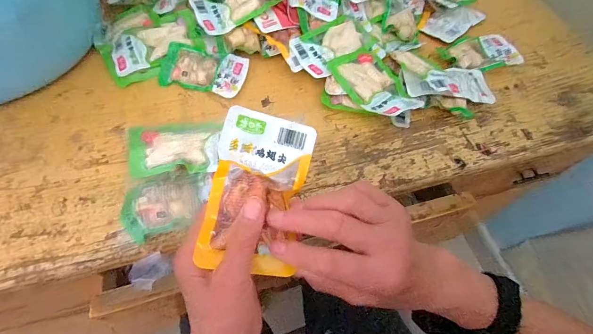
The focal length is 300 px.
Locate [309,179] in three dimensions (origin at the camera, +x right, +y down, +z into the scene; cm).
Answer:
(1.7, 1.6, 39.2)

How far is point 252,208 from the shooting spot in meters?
0.236

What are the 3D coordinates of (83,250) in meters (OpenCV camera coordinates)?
(-0.230, 0.090, 0.325)

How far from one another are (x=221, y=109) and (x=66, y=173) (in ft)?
0.690

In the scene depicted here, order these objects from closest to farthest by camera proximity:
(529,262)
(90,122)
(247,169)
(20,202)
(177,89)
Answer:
(247,169) < (20,202) < (90,122) < (177,89) < (529,262)

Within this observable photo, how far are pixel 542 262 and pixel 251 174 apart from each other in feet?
3.561

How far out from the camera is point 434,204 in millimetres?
421

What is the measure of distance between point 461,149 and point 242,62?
1.155 ft

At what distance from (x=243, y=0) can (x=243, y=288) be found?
0.436 m

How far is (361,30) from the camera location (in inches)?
19.76

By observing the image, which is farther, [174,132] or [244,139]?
[174,132]

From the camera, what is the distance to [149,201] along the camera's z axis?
0.335 m

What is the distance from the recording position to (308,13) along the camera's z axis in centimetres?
48.7

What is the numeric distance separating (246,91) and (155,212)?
223 mm

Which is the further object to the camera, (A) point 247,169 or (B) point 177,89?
(B) point 177,89

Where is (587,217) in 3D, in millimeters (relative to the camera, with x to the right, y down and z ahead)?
(753, 130, 780)

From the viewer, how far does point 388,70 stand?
45.7 centimetres

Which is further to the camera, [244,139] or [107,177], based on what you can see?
[107,177]

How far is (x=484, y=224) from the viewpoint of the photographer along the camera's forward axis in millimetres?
1061

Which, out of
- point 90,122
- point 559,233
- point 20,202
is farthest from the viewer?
point 559,233

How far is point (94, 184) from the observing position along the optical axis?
0.369 m

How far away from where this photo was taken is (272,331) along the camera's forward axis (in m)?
0.584

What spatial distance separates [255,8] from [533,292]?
1154 mm
